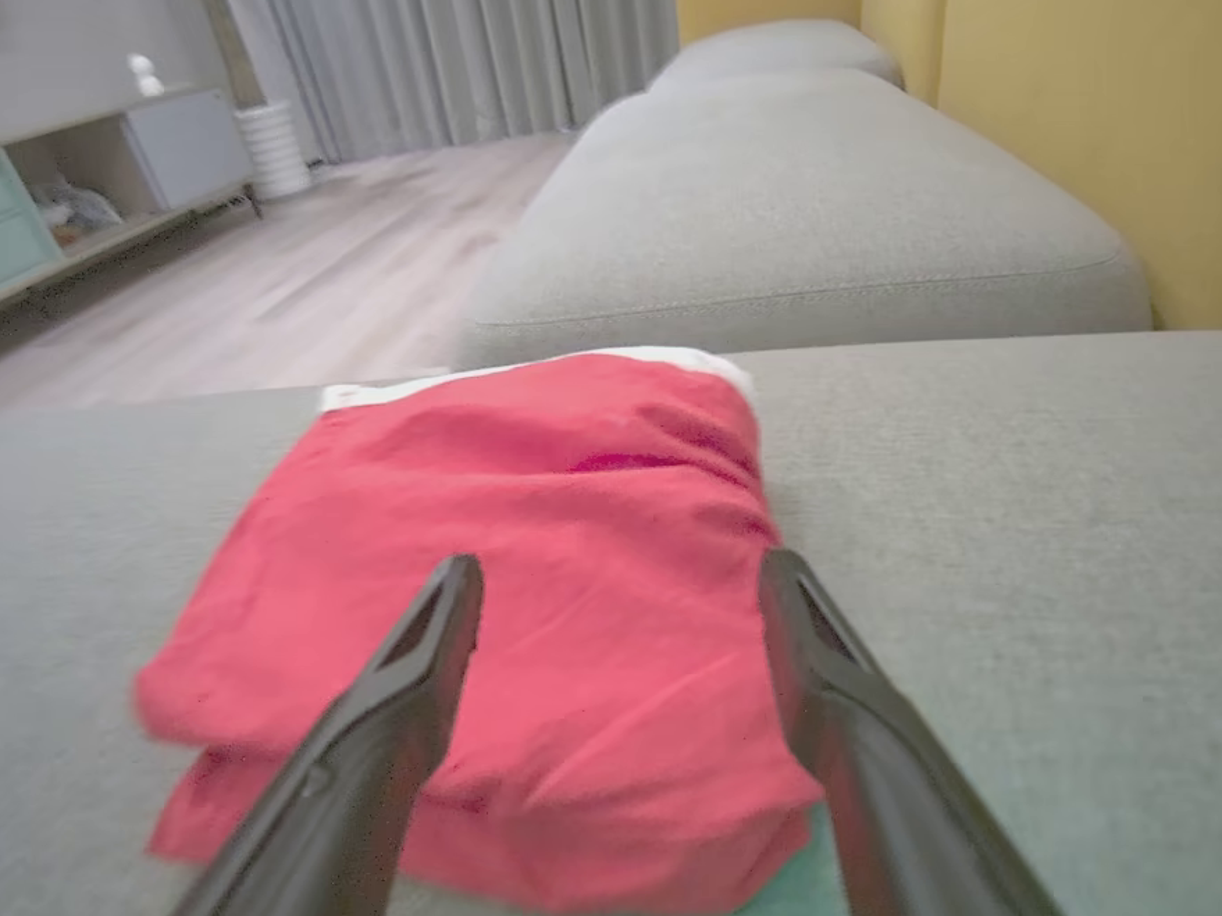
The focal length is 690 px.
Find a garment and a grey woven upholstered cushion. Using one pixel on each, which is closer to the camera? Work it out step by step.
Garment: at (617, 798), depth ≈ 13.1 cm
Grey woven upholstered cushion: at (779, 210), depth ≈ 58.0 cm
Compare the depths: 13.1 < 58.0
Closer: garment
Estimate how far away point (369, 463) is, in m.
0.208
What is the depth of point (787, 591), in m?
0.098
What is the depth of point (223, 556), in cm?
20.2
